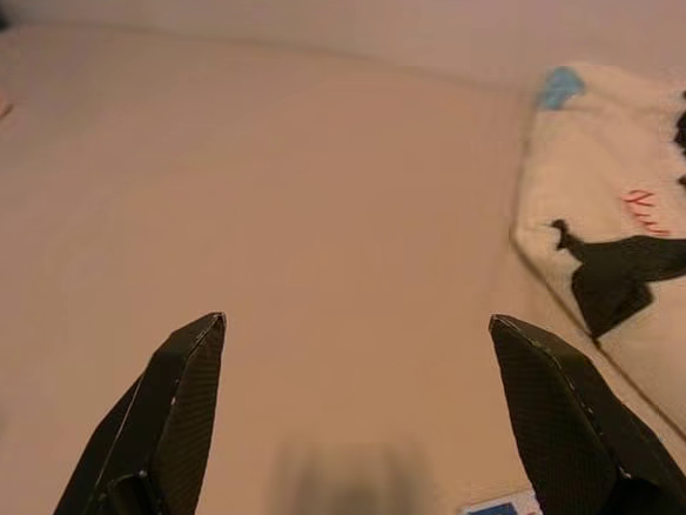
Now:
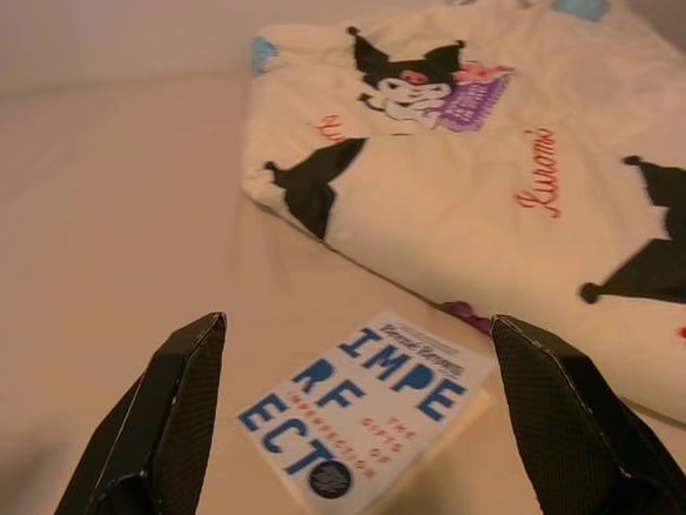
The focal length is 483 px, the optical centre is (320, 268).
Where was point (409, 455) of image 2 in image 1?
out of view
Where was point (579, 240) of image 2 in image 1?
out of view
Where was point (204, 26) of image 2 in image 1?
[505, 37]
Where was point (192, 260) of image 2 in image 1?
[433, 295]
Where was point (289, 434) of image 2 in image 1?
out of view
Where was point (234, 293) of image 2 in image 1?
[475, 358]
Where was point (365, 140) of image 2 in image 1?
out of view
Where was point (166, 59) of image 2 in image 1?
[444, 58]
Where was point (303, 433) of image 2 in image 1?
out of view
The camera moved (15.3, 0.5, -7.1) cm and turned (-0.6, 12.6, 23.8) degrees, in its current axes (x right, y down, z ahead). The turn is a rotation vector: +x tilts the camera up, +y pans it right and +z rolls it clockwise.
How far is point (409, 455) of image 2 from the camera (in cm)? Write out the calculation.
Match in image 1: out of view, so can't triangulate
Depth ≈ 37.0 cm
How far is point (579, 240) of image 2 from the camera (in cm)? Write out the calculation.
Match in image 1: out of view, so can't triangulate
Depth ≈ 43.7 cm
